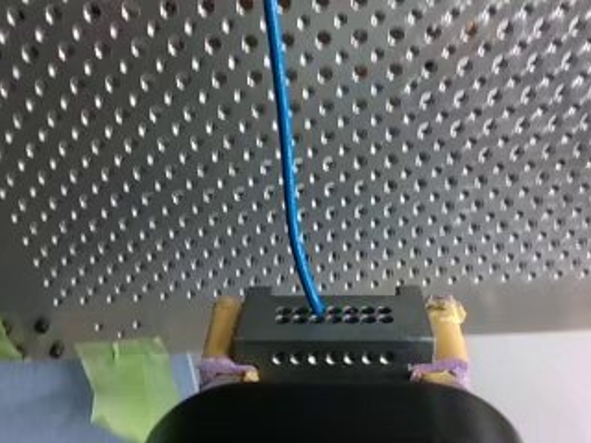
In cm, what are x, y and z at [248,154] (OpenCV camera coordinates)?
(-3.0, -4.3, 35.8)

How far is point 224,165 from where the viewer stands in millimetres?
358

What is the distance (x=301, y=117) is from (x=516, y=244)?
0.188 metres

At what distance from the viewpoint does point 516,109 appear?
335 millimetres

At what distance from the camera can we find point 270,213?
1.255 feet

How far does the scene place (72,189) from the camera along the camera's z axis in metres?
0.368

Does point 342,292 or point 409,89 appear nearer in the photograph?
point 409,89

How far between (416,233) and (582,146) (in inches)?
4.77

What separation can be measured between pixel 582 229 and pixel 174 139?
0.290 metres

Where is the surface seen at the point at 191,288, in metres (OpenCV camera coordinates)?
(-0.078, 0.050, 0.420)

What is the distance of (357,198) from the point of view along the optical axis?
1.217 ft

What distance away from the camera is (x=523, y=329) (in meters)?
0.448

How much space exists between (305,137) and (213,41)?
7.7 centimetres

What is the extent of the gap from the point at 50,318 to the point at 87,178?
0.458 ft

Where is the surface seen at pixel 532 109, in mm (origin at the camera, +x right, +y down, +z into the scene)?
(145, -68, 336)

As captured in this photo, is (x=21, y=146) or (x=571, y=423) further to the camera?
(x=571, y=423)

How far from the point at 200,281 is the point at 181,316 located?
0.127 feet

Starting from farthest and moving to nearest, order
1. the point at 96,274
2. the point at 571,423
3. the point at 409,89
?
the point at 571,423 → the point at 96,274 → the point at 409,89

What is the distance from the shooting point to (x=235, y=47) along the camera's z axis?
0.314 meters

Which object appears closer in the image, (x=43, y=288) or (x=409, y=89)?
(x=409, y=89)

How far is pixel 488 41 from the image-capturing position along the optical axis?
0.308 m

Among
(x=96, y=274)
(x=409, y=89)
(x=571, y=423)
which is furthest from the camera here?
(x=571, y=423)

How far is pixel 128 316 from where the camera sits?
1.440ft
